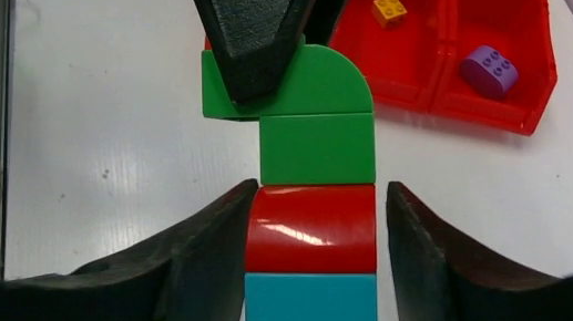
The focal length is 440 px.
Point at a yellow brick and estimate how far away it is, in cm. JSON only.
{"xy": [390, 9], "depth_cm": 52.8}
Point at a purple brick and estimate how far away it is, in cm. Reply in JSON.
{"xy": [489, 72], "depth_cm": 48.5}
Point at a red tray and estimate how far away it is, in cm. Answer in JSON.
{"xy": [494, 111], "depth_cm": 46.4}
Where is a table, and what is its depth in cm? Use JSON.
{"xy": [95, 94], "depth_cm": 44.8}
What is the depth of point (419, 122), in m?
0.490
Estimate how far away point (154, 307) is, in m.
0.066
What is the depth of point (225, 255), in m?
0.105
